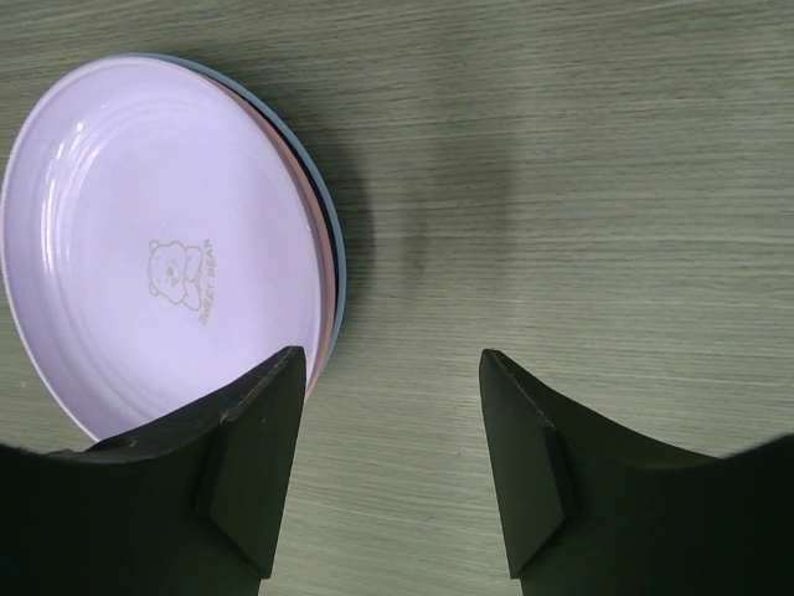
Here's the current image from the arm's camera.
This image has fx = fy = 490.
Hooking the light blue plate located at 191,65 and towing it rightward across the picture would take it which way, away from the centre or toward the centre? toward the centre
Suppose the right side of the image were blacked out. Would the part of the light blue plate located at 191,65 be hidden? no
